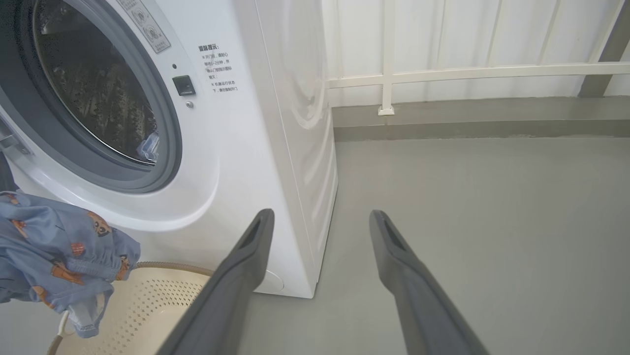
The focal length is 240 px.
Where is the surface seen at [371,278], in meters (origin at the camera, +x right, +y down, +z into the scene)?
(0.136, 0.190, 0.568)

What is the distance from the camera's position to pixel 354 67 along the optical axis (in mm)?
1086

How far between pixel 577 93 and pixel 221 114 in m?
1.522

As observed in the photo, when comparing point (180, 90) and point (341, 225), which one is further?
point (341, 225)

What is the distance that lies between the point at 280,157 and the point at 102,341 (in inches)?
20.75

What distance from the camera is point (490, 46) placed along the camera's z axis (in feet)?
3.030

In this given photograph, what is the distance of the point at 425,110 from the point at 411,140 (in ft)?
0.620

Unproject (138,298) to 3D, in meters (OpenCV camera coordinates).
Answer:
(-0.394, 0.228, 0.537)

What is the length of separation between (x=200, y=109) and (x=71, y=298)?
28.4 cm

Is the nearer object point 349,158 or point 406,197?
point 406,197

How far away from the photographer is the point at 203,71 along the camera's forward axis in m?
0.252

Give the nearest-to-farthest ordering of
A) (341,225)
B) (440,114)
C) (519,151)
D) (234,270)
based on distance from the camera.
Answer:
1. (234,270)
2. (341,225)
3. (519,151)
4. (440,114)

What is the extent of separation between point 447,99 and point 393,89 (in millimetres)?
261

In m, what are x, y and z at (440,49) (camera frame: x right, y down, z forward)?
(0.524, -0.608, 0.975)

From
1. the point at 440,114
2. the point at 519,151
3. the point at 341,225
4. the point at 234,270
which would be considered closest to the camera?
the point at 234,270

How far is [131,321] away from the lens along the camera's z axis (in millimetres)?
528

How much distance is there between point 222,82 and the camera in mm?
256

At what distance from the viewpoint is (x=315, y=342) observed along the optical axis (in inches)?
18.66

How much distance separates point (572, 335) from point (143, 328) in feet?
2.852

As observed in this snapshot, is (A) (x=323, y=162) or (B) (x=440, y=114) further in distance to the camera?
(B) (x=440, y=114)

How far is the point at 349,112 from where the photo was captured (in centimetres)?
120.7

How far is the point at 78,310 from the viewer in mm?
300

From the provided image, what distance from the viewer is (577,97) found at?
101.4cm
